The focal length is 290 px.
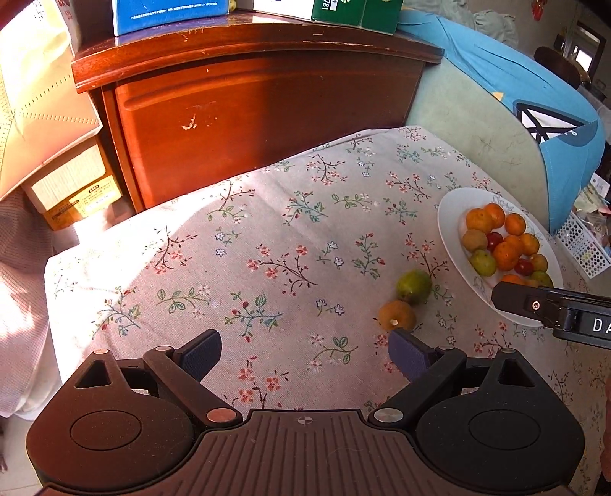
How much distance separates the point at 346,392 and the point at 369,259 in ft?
0.41

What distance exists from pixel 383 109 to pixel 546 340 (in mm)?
390

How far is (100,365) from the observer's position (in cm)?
7.5

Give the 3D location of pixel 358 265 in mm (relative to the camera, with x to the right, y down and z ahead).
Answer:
(46, 2, 253)

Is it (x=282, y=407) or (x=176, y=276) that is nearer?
(x=282, y=407)

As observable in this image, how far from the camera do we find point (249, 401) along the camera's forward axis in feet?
0.56

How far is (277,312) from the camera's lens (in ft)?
0.71

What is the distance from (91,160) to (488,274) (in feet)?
1.59

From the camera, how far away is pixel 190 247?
23.9cm

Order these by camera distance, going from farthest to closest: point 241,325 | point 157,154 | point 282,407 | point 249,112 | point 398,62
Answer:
point 398,62 → point 249,112 → point 157,154 → point 241,325 → point 282,407

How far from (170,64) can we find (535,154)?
459 mm

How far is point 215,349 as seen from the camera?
12.4cm

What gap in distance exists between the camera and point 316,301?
0.743ft

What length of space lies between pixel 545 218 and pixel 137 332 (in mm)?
529

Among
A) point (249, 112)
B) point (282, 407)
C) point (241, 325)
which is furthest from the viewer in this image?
point (249, 112)

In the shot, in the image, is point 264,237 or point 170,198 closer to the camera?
point 264,237

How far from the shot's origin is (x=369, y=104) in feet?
1.18

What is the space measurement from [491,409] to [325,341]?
15.8 centimetres

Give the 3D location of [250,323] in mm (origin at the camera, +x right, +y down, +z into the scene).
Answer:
(-42, 45, 207)

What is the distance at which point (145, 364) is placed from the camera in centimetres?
8.2

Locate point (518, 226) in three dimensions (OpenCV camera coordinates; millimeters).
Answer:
(267, -47, 286)

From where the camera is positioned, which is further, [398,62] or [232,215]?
[398,62]

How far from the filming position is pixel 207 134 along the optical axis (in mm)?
252
